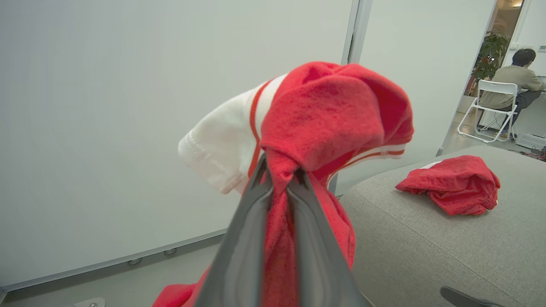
In this picture, how far from the camera is the spot at (x=254, y=79)?
A) 55.2 centimetres
B) 79.7 centimetres
C) 38.2 centimetres
D) 115.3 centimetres
A
Depth-wise, the spot at (x=73, y=82) or the spot at (x=253, y=54): which comes first?
A) the spot at (x=73, y=82)
B) the spot at (x=253, y=54)
A
Looking at this photo, would you say the spot at (x=52, y=59) is nearer to the camera than the spot at (x=98, y=177)?
A) No
B) Yes
B
So how far away from us is the spot at (x=420, y=155) in this picture?
A) 122.1 centimetres
B) 264.6 centimetres
A
Does the spot at (x=74, y=265) sit beyond the 110 centimetres mark from the camera?
A) Yes
B) No
B
I'm wondering how far the spot at (x=254, y=79) is from the spot at (x=253, y=54).
A) 10.5 centimetres
B) 6.2 centimetres
B
How much distance lies between the spot at (x=73, y=82) and the spot at (x=52, y=59), point to point?
A) 4.7 centimetres
B) 8.9 centimetres
A
